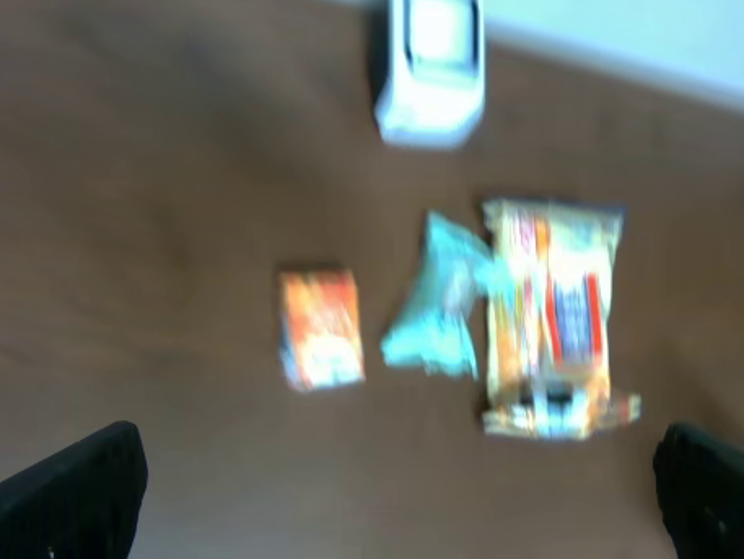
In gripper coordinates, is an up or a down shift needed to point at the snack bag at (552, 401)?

down

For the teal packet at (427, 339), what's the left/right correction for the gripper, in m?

right 0.023 m

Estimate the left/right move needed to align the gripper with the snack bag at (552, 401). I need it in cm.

right 12.1 cm

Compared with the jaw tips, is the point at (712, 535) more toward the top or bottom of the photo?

bottom

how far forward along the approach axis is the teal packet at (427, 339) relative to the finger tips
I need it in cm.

26.5 cm

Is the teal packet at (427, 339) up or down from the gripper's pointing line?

down

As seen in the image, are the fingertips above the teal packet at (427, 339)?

no

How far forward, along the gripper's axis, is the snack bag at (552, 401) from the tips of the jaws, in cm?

25.0 cm

